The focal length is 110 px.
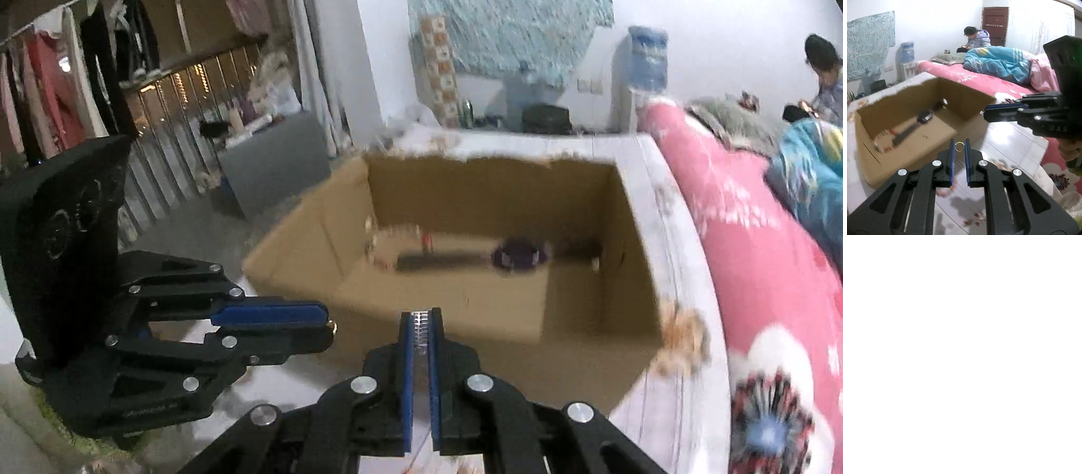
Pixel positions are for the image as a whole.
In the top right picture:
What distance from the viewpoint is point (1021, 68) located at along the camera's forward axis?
1.899 feet

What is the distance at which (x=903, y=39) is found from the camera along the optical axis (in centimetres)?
135.5

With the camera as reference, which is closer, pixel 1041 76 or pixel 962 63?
pixel 1041 76

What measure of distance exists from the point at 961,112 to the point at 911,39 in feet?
6.547

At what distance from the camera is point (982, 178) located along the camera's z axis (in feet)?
0.219

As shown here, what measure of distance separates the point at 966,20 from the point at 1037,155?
9.677 ft

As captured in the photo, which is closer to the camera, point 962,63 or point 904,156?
point 904,156

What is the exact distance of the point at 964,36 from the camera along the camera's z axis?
7.092 feet

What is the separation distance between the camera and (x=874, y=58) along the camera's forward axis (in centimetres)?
119.7

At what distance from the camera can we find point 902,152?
0.234 meters

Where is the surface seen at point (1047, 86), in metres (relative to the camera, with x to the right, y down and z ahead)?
(0.474, -0.176, 0.485)

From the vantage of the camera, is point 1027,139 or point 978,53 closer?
point 1027,139

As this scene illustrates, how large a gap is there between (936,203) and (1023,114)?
0.206 meters

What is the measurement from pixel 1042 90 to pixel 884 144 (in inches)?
29.94

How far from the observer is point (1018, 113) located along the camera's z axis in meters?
0.112

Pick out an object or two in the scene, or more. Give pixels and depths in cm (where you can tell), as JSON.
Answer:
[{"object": "beaded bracelet", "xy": [882, 145]}, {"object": "glossy floral cover", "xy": [1006, 143], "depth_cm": 28.8}, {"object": "person", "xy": [977, 39], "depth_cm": 147.1}, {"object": "pink bead bracelet", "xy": [945, 192]}, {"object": "open cardboard box", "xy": [896, 162], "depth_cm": 20.9}, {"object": "small gold ring", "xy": [959, 147]}]

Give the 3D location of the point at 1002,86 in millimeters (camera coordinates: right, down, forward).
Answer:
(205, -164, 548)

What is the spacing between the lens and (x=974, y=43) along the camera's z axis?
1.542 metres
